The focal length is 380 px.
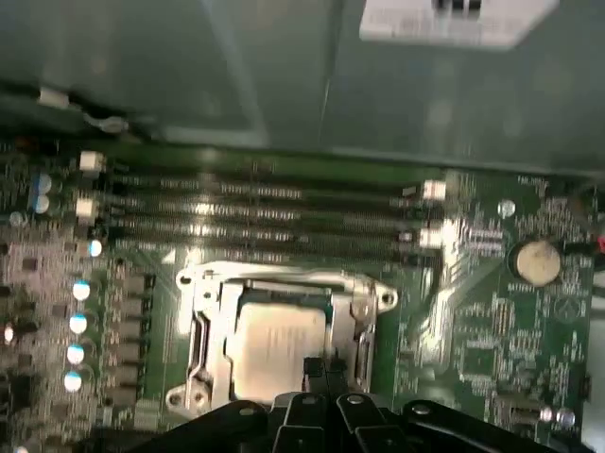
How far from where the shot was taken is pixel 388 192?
173mm

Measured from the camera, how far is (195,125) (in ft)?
0.49

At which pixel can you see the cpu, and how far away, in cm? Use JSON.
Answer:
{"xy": [273, 344], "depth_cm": 16.6}

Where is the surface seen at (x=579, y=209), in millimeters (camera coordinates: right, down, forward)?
(131, -10, 174)

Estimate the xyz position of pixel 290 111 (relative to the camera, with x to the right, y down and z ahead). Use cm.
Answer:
(-0.3, -4.0, 12.5)

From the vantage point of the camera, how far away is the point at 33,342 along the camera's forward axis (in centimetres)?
17.4

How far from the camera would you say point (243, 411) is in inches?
4.09

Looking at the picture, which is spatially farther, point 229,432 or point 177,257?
point 177,257

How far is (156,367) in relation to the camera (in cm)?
17.4

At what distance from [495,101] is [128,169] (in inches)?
5.96

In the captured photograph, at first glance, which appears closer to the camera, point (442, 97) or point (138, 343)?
point (442, 97)

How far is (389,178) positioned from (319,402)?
0.10 m

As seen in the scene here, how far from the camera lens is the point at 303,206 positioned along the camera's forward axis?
174mm

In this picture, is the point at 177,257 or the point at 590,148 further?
the point at 177,257

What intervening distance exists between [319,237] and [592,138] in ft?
0.35

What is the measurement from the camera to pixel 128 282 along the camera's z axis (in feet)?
0.55

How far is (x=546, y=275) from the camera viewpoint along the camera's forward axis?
0.17m
